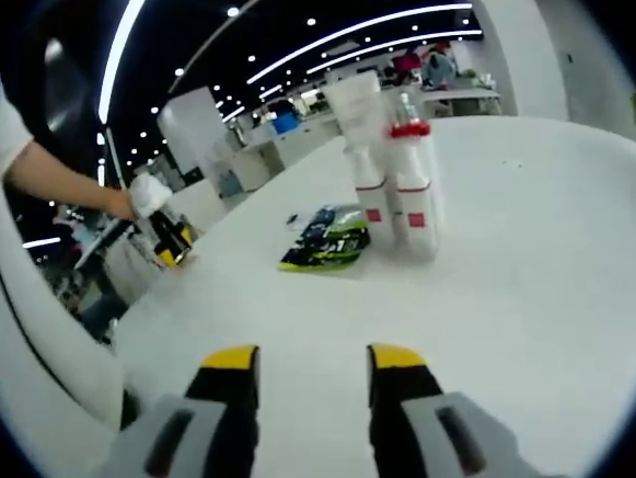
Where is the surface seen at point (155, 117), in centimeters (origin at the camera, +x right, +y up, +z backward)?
(-357.1, 273.1, -361.8)

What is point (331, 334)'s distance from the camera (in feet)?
0.61

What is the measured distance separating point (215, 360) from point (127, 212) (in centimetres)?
41.1

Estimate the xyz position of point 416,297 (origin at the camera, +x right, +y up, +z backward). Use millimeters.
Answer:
(87, -51, -184)

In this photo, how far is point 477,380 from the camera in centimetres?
10.2

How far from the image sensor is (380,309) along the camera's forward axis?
0.19 m

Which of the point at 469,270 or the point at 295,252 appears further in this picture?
the point at 295,252

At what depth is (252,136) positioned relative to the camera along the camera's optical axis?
10.857 feet

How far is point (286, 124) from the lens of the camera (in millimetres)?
2847

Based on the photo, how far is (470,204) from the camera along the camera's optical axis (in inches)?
10.01

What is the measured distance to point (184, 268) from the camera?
43.5cm

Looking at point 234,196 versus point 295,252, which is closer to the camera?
point 295,252

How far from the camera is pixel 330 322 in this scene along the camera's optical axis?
0.20 meters

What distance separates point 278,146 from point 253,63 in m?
2.90

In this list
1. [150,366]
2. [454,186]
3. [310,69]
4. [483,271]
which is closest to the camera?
[483,271]

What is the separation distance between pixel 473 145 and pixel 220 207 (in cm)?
211.0

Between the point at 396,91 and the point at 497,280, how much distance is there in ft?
0.62
